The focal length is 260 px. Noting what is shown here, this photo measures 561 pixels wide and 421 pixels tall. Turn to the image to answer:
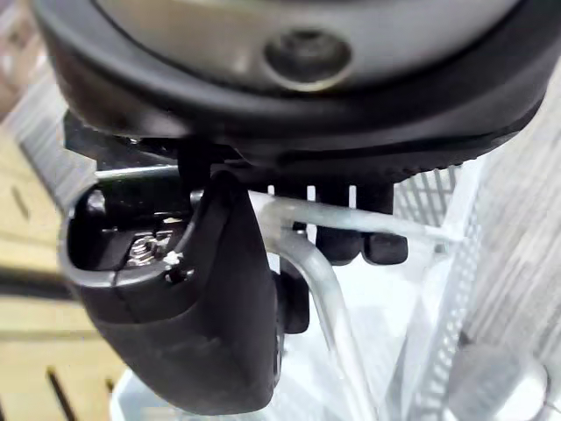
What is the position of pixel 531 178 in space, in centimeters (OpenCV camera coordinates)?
(46.9, -7.0, 49.8)

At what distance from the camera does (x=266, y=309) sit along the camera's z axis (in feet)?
0.251

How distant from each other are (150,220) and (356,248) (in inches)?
3.32

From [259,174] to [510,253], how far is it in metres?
0.594

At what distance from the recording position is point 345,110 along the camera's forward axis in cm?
5.3

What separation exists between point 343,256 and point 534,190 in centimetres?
58.7

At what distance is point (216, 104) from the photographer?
0.050 meters

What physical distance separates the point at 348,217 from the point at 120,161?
7.6 cm

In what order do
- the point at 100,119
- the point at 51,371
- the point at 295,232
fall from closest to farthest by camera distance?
the point at 100,119, the point at 295,232, the point at 51,371

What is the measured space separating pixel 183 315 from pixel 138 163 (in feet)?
0.115

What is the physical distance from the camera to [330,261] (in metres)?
0.118

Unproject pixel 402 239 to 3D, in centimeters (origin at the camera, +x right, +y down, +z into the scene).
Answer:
(5.5, 1.1, 12.4)

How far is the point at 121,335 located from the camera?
0.053m

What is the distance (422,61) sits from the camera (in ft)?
0.159

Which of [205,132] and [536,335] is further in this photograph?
[536,335]

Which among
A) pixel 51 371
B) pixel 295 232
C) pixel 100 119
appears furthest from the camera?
pixel 51 371

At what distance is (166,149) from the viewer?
6.0 centimetres

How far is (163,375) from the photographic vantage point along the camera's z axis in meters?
0.062

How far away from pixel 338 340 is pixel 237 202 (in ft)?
0.264

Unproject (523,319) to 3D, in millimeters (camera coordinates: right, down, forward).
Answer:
(426, 188, 466)

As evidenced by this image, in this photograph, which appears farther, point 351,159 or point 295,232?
point 295,232

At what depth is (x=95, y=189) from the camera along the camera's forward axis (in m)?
0.061

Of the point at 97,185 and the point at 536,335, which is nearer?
the point at 97,185
